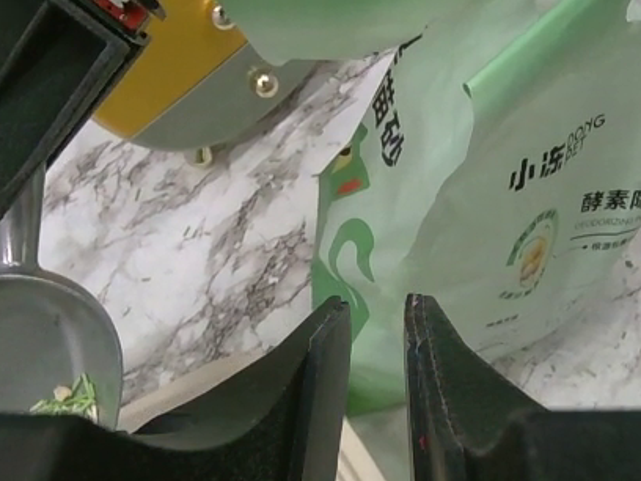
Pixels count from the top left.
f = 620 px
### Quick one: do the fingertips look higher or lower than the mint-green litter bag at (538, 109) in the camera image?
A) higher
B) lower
B

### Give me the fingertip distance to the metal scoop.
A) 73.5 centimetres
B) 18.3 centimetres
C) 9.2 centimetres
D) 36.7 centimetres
B

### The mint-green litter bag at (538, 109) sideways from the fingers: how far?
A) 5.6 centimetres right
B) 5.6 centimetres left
A

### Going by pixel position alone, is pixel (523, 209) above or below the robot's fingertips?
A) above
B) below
A

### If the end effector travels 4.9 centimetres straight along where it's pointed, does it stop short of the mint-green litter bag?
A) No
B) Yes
B

